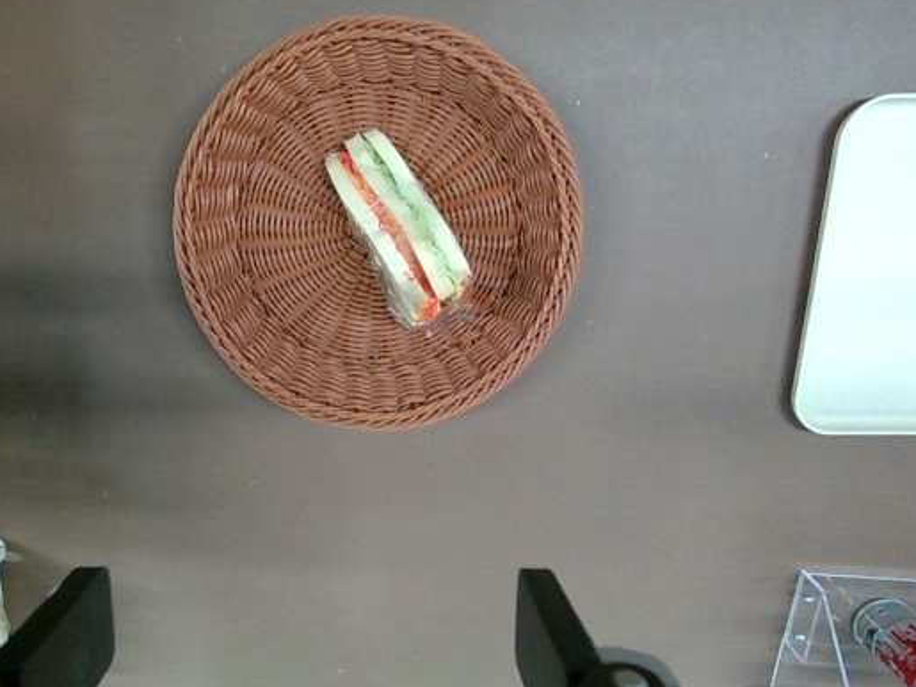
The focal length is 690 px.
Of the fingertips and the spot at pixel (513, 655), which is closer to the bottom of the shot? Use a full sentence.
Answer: The spot at pixel (513, 655) is nearer the bottom of the shot than the fingertips.
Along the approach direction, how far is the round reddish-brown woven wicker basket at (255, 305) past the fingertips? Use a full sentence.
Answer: Projected onto the approach axis, the distance from the fingertips to the round reddish-brown woven wicker basket at (255, 305) comes to 39.9 centimeters.
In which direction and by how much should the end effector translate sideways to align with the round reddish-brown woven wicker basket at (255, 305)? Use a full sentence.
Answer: With respect to the gripper tips, the lateral displacement of the round reddish-brown woven wicker basket at (255, 305) is 7.8 centimeters left.
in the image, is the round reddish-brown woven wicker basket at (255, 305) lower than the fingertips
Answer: No.
